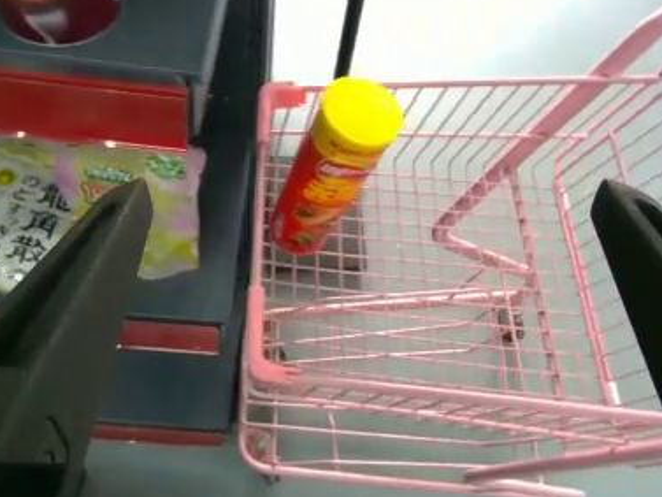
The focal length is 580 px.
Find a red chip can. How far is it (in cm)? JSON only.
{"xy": [331, 164], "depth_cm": 49.1}
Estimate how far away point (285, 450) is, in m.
1.068
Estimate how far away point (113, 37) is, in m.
0.319
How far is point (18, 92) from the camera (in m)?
0.310
